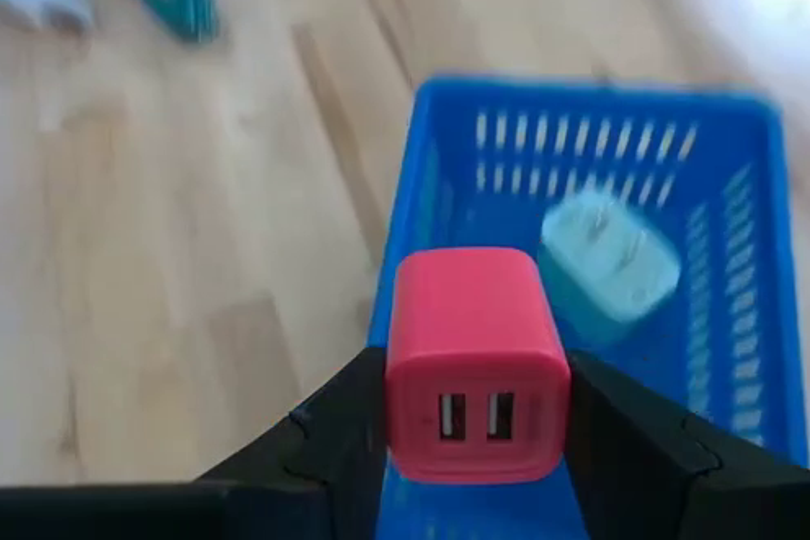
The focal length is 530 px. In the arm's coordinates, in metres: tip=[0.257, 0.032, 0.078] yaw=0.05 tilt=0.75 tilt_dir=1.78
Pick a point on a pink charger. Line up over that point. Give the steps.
Pink charger: at (476, 377)
Spot straight below the gripper: (482, 373)
Error right in the picture ≈ 0.000 m
Error up in the picture ≈ -0.005 m
Picture right, in the arm's axes = (cos(yaw), sin(yaw)) = (cos(0.05), sin(0.05)) = (0.999, 0.050)
Picture up, in the arm's axes = (-sin(yaw), cos(yaw)) = (-0.050, 0.999)
Move = error right · picture right + error up · picture up = 0.000 · (0.999, 0.050) + (-0.005) · (-0.050, 0.999) = (0.000, -0.005) m
Goal = tip + move = (0.257, 0.032) + (0.000, -0.005) = (0.257, 0.027) m
Length of the move = √(0.000² + (-0.005)²) = 0.005 m
Lined up before moving (within 0.02 m)? 0.005 < 0.02, so yes
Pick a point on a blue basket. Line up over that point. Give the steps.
Blue basket: at (516, 141)
Spot straight below the gripper: (482, 373)
Error right in the picture ≈ 0.013 m
Error up in the picture ≈ 0.096 m
Picture right, in the arm's axes = (cos(yaw), sin(yaw)) = (cos(0.05), sin(0.05)) = (0.999, 0.050)
Picture up, in the arm's axes = (-sin(yaw), cos(yaw)) = (-0.050, 0.999)
Move = error right · picture right + error up · picture up = 0.013 · (0.999, 0.050) + 0.096 · (-0.050, 0.999) = (0.008, 0.097) m
Goal = tip + move = (0.257, 0.032) + (0.008, 0.097) = (0.265, 0.129) m
Length of the move = √(0.008² + 0.097²) = 0.097 m
Lined up before moving (within 0.02 m)? 0.097 ≥ 0.02, so no
